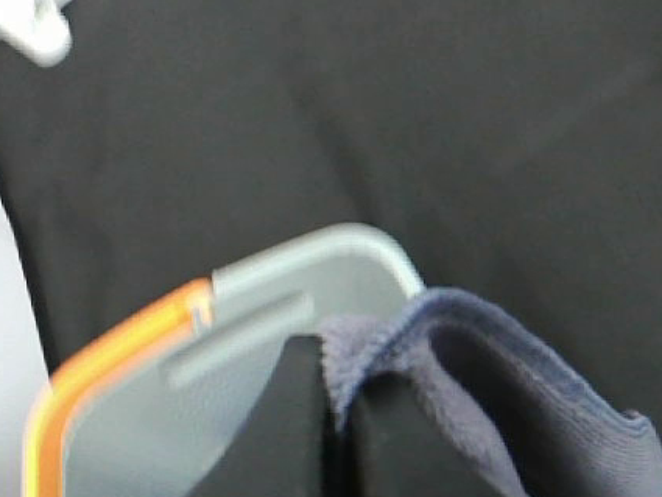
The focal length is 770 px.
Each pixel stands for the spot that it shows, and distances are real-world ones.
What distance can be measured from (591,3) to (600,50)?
55mm

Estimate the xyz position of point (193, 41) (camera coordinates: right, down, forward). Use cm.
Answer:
(-16.0, -24.2, 88.1)

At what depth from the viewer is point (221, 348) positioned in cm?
52.8

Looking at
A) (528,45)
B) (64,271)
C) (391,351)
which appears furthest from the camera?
(64,271)

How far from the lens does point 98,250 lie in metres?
0.795

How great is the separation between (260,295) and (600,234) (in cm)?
27.4

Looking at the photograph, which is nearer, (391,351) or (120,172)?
(391,351)

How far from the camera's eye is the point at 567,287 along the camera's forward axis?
1.949 ft

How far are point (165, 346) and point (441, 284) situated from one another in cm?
23.6

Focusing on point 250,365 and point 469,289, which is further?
point 469,289

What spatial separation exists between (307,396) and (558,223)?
554 millimetres

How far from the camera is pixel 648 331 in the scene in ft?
1.836

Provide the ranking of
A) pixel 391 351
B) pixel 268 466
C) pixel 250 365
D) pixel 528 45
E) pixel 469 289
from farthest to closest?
1. pixel 528 45
2. pixel 469 289
3. pixel 250 365
4. pixel 391 351
5. pixel 268 466

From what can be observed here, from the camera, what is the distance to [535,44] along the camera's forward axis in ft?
2.292

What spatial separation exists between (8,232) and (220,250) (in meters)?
0.261

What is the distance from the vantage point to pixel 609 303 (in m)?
0.578

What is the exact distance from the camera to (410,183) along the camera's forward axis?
68.6 cm

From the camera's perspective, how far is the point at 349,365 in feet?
0.348

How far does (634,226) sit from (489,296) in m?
0.122

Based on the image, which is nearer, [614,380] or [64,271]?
[614,380]

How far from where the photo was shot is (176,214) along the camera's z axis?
77.6 cm

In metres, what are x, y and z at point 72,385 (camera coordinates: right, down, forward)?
(-0.171, 0.090, 0.519)

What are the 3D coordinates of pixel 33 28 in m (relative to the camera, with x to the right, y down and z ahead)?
(-0.379, -0.280, 0.963)
